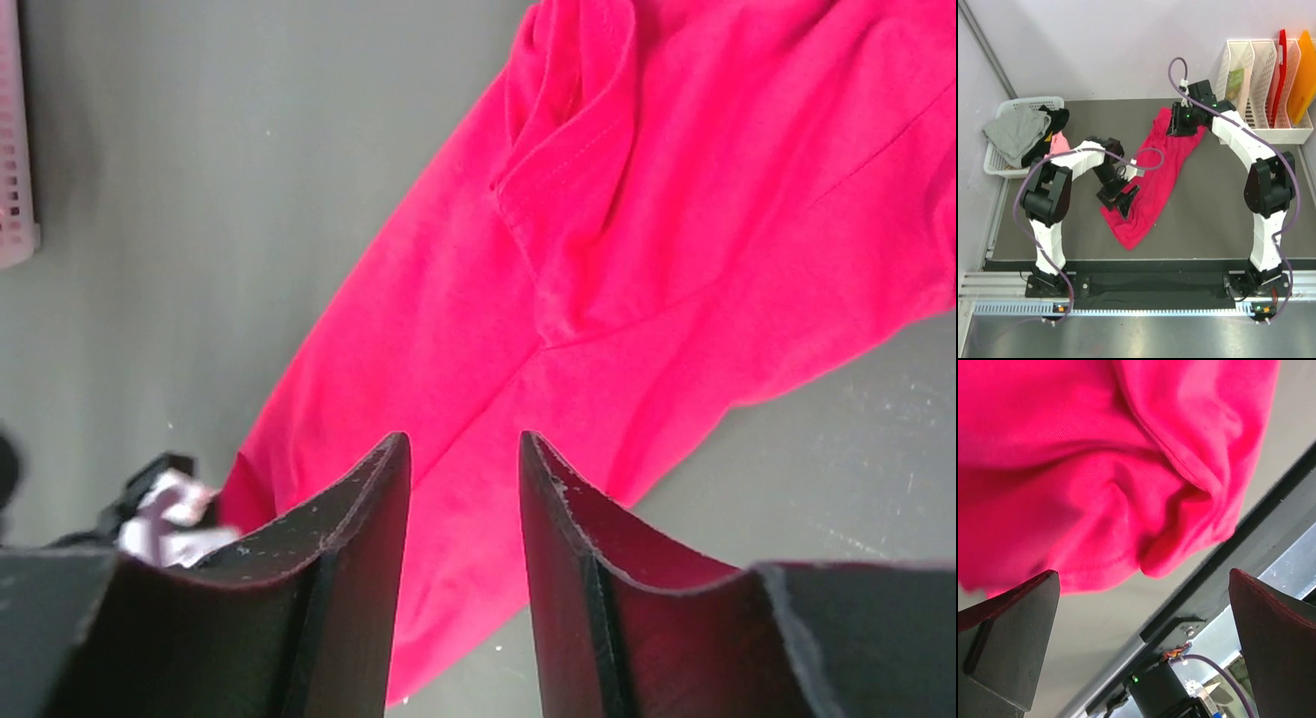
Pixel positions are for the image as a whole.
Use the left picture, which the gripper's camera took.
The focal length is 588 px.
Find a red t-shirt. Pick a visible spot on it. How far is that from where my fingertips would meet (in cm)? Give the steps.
Where the fingertips would meet: pixel (463, 443), depth ≈ 14.9 cm
Red t-shirt: pixel (673, 269), depth ≈ 23.9 cm
Ahead = object depth - fingertip depth = 23.9 - 14.9 = 9.0 cm
Right of the fingertips ≈ 8.3 cm
Down from the fingertips ≈ -5.9 cm
Distance = sqrt(ahead^2 + right^2 + down^2) = sqrt(9.0^2 + 8.3^2 + (-5.9)^2) = 13.6 cm
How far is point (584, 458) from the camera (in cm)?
27.4
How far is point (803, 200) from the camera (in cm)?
21.5
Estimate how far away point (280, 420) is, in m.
0.36
